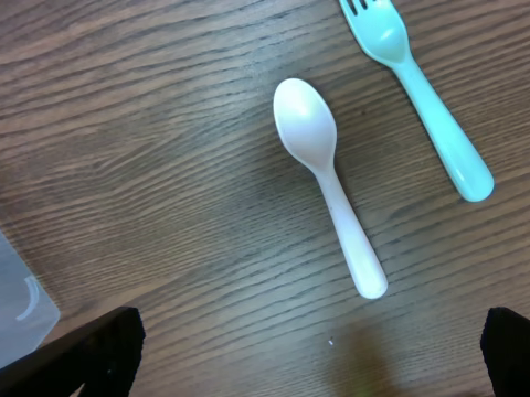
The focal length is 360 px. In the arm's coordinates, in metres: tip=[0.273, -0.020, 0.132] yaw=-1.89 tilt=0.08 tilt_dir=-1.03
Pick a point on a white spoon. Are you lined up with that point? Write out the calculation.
White spoon: pixel (306, 127)
Spot straight below the gripper: (296, 172)
Error right in the picture ≈ 0.006 m
Error up in the picture ≈ 0.030 m
Picture right, in the arm's axes = (cos(yaw), sin(yaw)) = (cos(-1.89), sin(-1.89)) = (-0.314, -0.949)
Picture up, in the arm's axes = (-sin(yaw), cos(yaw)) = (0.949, -0.314)
Move = error right * picture right + error up * picture up = 0.006 * (-0.314, -0.949) + 0.030 * (0.949, -0.314) = (0.027, -0.015) m
Target = tip + move = (0.273, -0.020) + (0.027, -0.015) = (0.300, -0.035) m
Distance to move = sqrt(0.027^2 + (-0.015)^2) = 0.031 m
Lined up (within 0.02 m)? 0.031 >= 0.02, so no
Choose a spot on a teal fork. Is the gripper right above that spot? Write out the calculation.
Teal fork: pixel (374, 21)
Spot straight below the gripper: (296, 172)
Error right in the picture ≈ 0.042 m
Error up in the picture ≈ 0.086 m
Picture right, in the arm's axes = (cos(yaw), sin(yaw)) = (cos(-1.89), sin(-1.89)) = (-0.314, -0.949)
Picture up, in the arm's axes = (-sin(yaw), cos(yaw)) = (0.949, -0.314)
Move = error right * picture right + error up * picture up = 0.042 * (-0.314, -0.949) + 0.086 * (0.949, -0.314) = (0.068, -0.067) m
Target = tip + move = (0.273, -0.020) + (0.068, -0.067) = (0.341, -0.087) m
Distance to move = sqrt(0.068^2 + (-0.067)^2) = 0.095 m
Lined up (within 0.02 m)? 0.095 >= 0.02, so no
